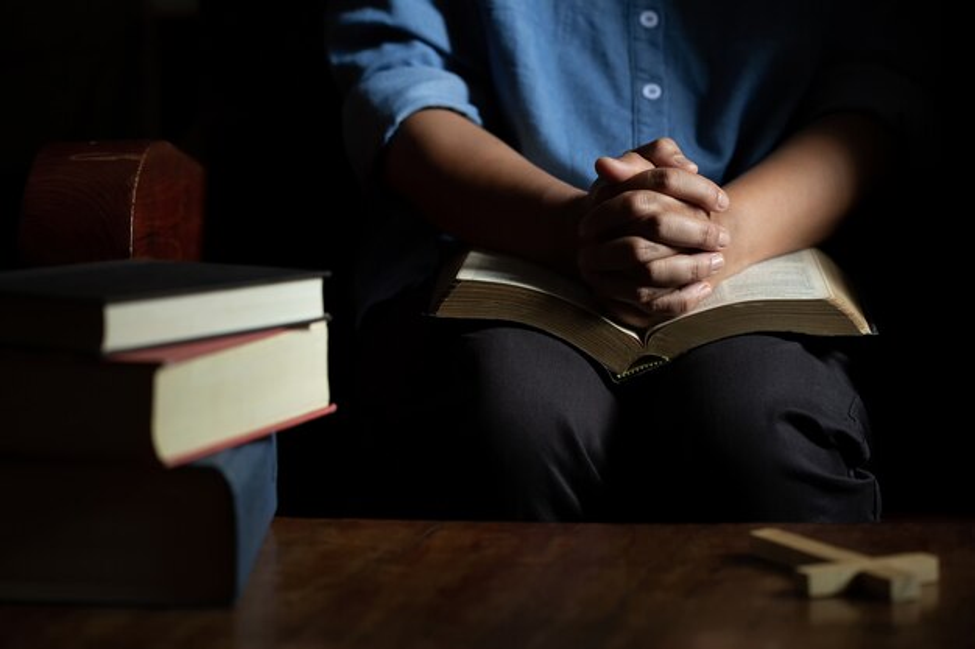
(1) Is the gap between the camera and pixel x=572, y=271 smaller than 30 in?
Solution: no
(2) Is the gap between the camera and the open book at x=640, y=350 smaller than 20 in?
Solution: no
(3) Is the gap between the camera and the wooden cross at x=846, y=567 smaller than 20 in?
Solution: no
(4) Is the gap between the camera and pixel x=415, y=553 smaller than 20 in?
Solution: no
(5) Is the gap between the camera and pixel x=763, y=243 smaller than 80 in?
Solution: yes
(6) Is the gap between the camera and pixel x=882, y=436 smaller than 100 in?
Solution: yes
